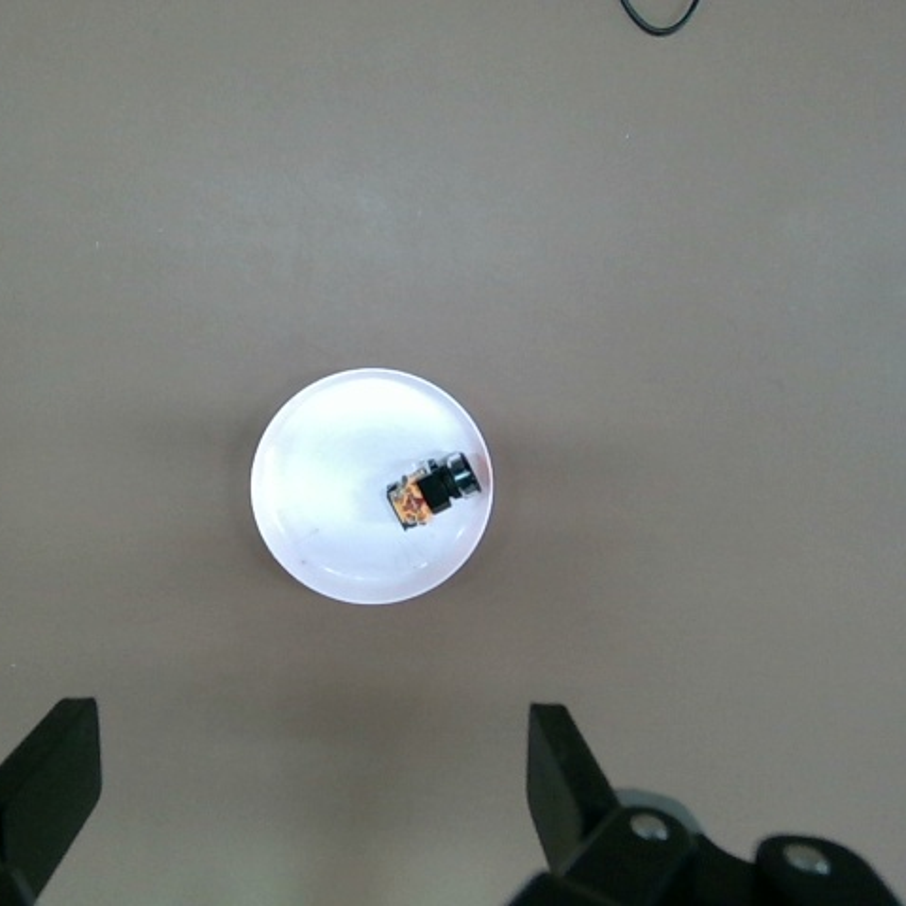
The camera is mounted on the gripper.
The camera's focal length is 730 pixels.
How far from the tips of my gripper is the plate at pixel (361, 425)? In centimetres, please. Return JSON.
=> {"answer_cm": 41.0}
